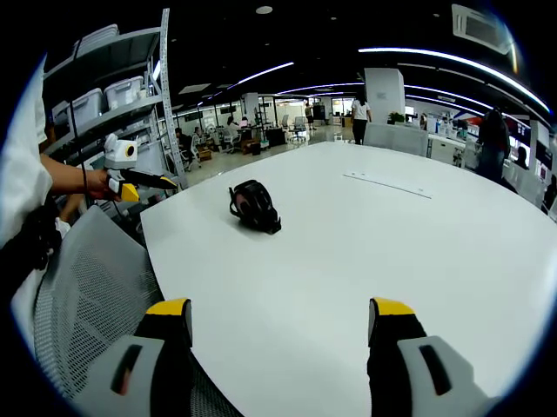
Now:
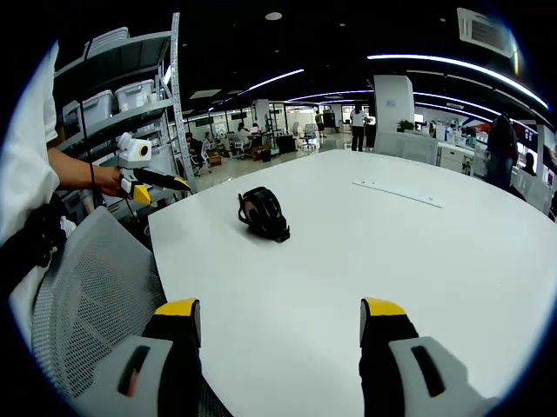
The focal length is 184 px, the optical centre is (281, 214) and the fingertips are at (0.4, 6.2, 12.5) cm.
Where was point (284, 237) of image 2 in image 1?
[276, 229]
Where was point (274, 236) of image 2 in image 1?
[266, 228]
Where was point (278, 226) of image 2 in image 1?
[269, 218]
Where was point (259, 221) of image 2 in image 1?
[251, 214]
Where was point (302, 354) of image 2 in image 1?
[300, 348]
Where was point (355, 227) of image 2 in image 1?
[346, 218]
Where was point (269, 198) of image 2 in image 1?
[260, 191]
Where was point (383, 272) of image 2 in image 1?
[377, 263]
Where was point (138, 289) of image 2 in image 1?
[134, 287]
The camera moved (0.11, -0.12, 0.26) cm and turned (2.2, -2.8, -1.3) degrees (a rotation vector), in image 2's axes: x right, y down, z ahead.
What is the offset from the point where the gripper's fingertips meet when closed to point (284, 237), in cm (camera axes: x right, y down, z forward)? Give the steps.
Match in image 1: (276, 229)
Lens distortion: small
Corrected for the turn = (276, 229) rotated by (-2.2, 2.8, 1.3) degrees = (285, 236)
Disparity in x = 285 − 284 = 1 px, too small to triangulate
Depth ≈ 32.7 cm
Right of the camera = (x − centre x) × depth / focal length = (284 − 281) × 32.7 / 184 = 0.5 cm
Down from the camera = (y − centre y) × depth / focal length = (237 − 214) × 32.7 / 184 = 4.1 cm
Offset = (right, down, depth) − fingertips = (0.5, 4.1, 32.7) − (0.4, 6.2, 12.5) = (0.1, -2.1, 20.2) cm
Between the fingers? no
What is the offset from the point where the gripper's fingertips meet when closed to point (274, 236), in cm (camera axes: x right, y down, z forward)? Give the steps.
Match in image 1: (266, 228)
Lens distortion: small
Corrected for the turn = (266, 228) rotated by (-2.2, 2.8, 1.3) degrees = (275, 235)
Disparity in x = 275 − 274 = 1 px, too small to triangulate
Depth ≈ 33.2 cm
Right of the camera = (x − centre x) × depth / focal length = (274 − 281) × 33.2 / 184 = -1.3 cm
Down from the camera = (y − centre y) × depth / focal length = (236 − 214) × 33.2 / 184 = 4.0 cm
Offset = (right, down, depth) − fingertips = (-1.3, 4.0, 33.2) − (0.4, 6.2, 12.5) = (-1.7, -2.2, 20.7) cm
Between the fingers? no
